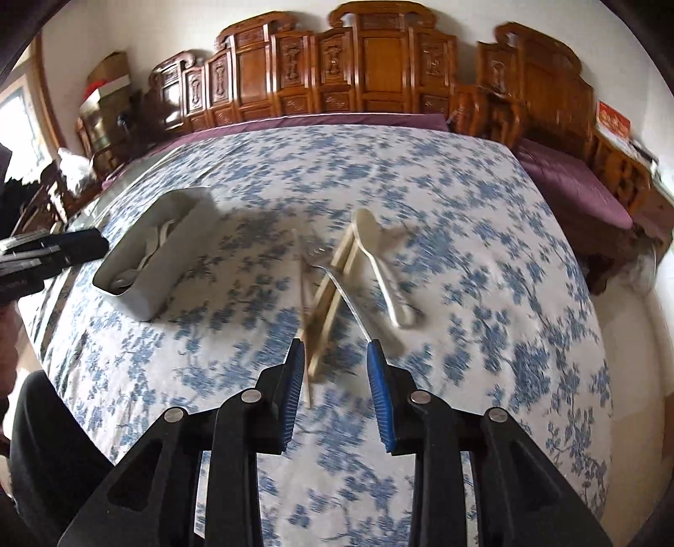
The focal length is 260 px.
closest between the point at [374, 146] and the point at [544, 334] = point at [544, 334]
larger camera distance the point at [480, 319] or the point at [337, 177] = point at [337, 177]
the point at [324, 239] z-depth (mm) = 310
range to the point at [216, 420] (mm) = 63
camera-to-point at [374, 307] distance (mm) = 243
